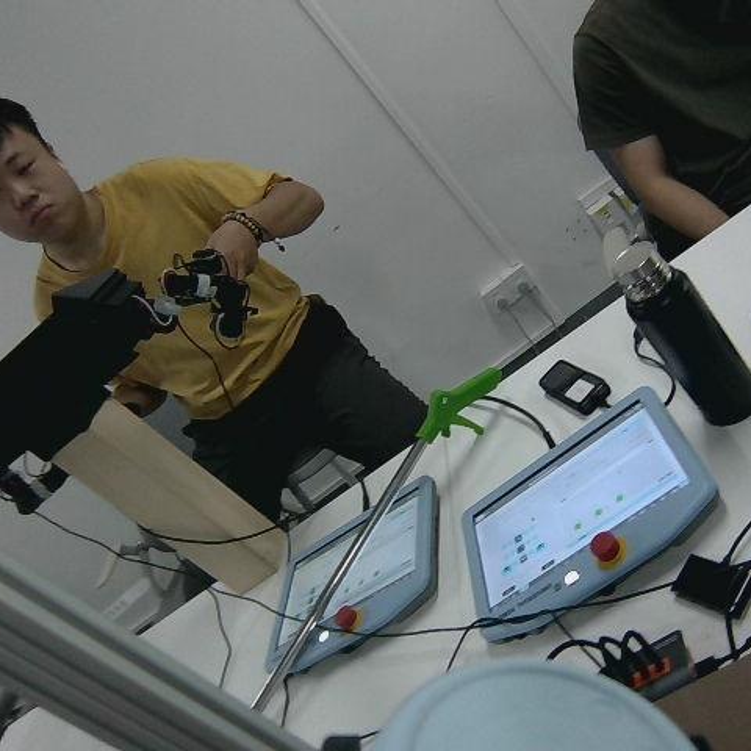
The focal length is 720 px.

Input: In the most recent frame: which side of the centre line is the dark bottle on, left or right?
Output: right
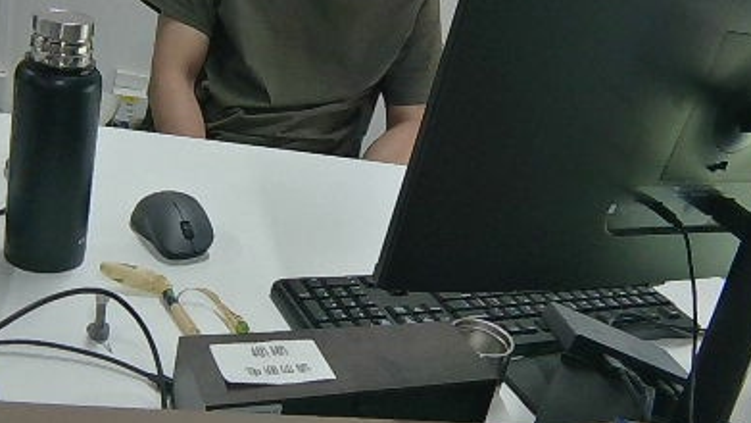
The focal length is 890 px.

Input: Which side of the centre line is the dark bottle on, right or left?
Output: left
